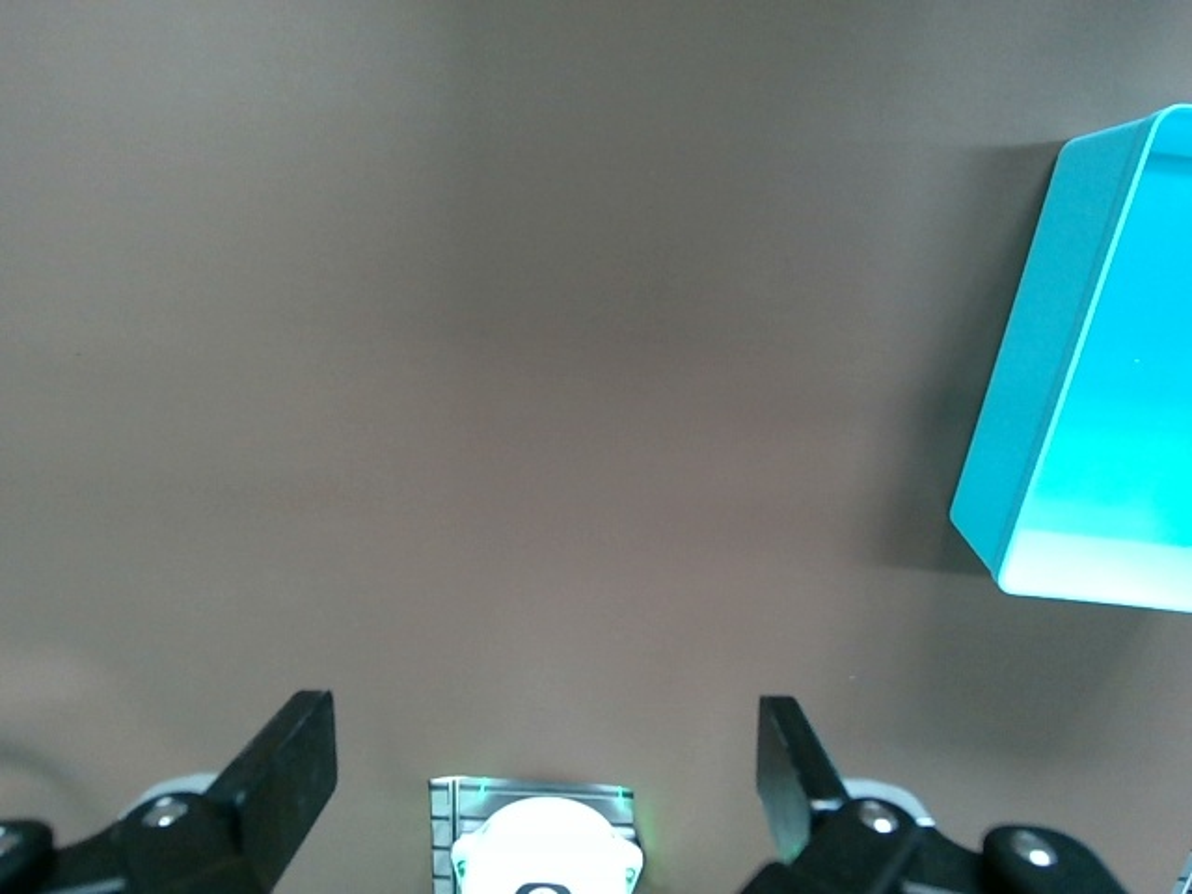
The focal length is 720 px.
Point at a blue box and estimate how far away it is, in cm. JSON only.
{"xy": [1073, 492], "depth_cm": 59.3}
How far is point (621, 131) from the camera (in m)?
0.504
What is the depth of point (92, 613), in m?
0.631
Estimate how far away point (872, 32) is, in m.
0.484
